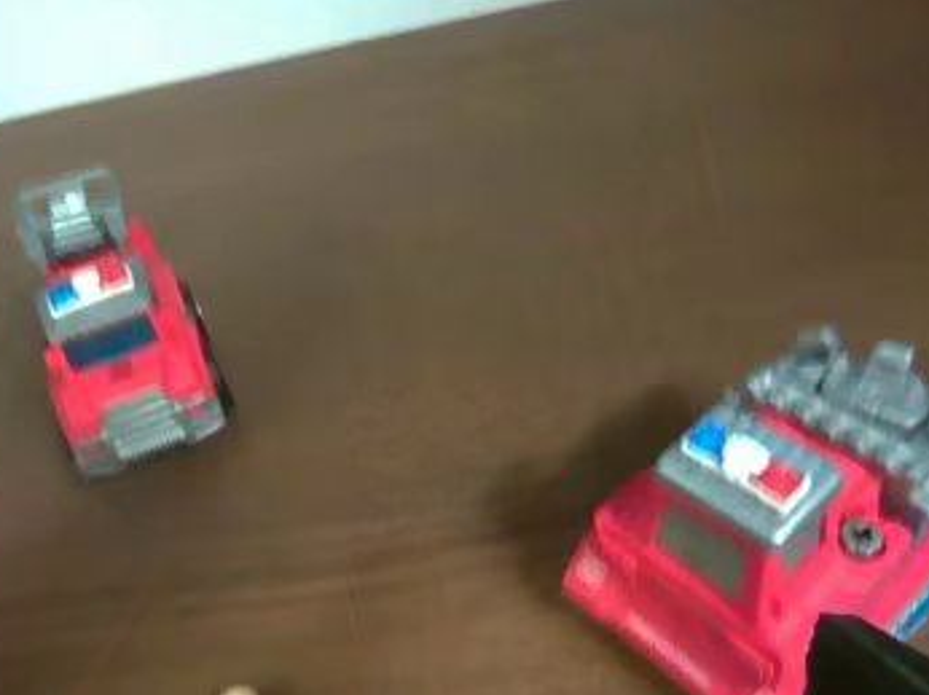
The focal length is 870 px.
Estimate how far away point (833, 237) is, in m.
0.356
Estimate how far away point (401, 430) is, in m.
0.324
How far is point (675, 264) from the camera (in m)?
0.363
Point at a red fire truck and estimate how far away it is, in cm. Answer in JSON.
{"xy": [804, 513], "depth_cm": 17.8}
